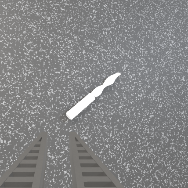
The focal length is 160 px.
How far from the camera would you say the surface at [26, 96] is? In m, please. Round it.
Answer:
~0.19 m
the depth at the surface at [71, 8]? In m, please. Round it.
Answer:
~0.24 m
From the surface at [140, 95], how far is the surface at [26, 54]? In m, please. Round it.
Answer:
~0.17 m
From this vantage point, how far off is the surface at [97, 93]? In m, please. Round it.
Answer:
~0.22 m
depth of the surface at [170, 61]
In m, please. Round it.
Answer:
~0.30 m
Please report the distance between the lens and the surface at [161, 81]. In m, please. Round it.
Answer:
~0.28 m
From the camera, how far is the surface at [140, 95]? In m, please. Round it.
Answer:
~0.26 m
